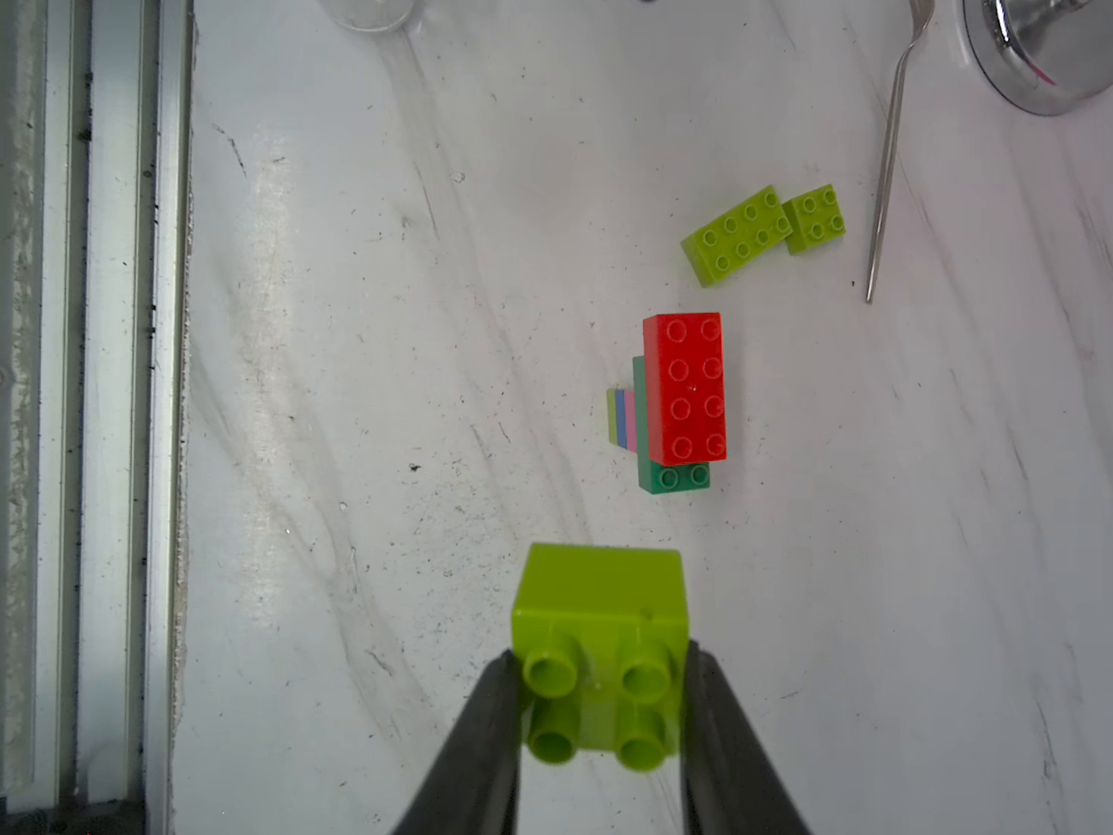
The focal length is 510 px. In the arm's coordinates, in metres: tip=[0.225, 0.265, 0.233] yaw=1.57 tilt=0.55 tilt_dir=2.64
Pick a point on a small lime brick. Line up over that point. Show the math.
Small lime brick: pixel (600, 611)
Going straight down, the gripper lands at: (602, 686)
Error right in the image ≈ -0.002 m
Error up in the image ≈ 0.015 m
Image right, in the arm's axes = (cos(yaw), sin(yaw)) = (cos(1.57), sin(1.57)) = (0.001, 1.000)
Image up, in the arm's axes = (-sin(yaw), cos(yaw)) = (-1.000, 0.001)
Move = error right × image right + error up × image up = -0.002 × (0.001, 1.000) + 0.015 × (-1.000, 0.001) = (-0.015, -0.002) m
New position = tip + move = (0.225, 0.265) + (-0.015, -0.002) = (0.210, 0.263) m
Distance to move = √((-0.015)² + (-0.002)²) = 0.015 m
Lined up before the move (within 0.02 m)? 0.015 < 0.02, so yes
